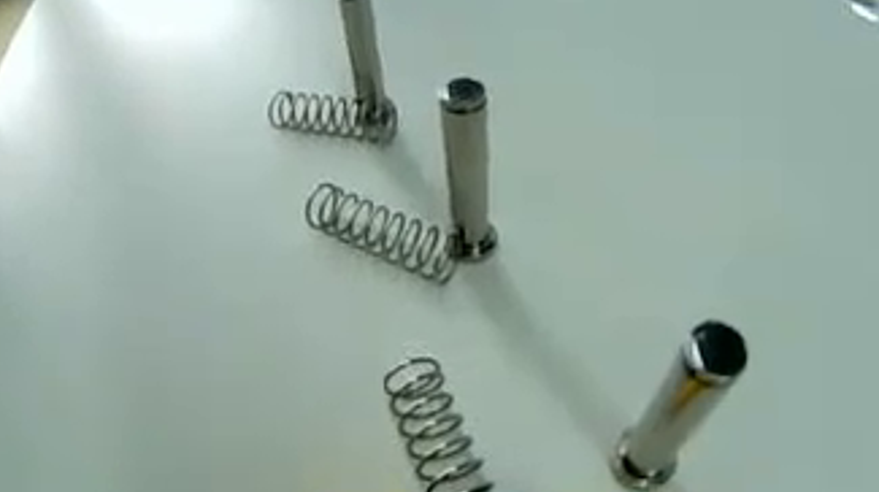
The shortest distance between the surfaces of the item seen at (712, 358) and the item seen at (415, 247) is 3 inches.
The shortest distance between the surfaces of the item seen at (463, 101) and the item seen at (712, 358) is 3 inches.
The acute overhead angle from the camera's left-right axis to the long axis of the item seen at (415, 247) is 31 deg.
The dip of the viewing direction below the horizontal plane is 49 deg.
